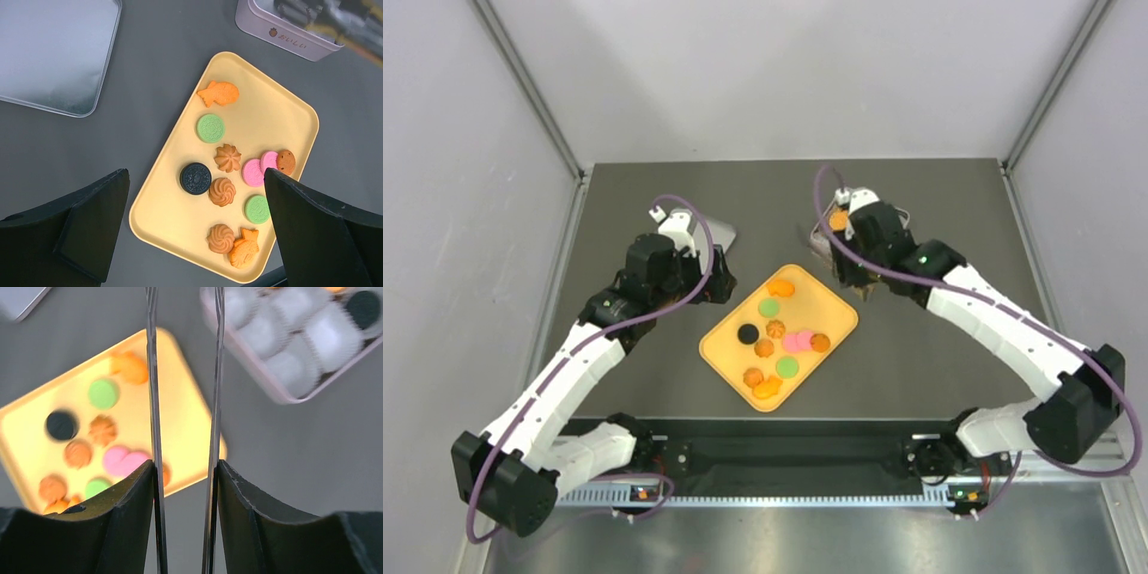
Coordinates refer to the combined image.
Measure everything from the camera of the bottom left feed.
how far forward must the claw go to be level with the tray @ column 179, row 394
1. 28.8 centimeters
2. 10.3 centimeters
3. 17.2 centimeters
3. 17.2 centimeters

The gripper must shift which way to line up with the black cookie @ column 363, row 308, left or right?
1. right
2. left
1. right

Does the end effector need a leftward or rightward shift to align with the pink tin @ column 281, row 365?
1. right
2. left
1. right

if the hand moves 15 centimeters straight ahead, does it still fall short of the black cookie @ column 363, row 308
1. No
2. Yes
2. Yes

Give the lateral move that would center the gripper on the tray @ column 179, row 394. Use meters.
0.012 meters left.

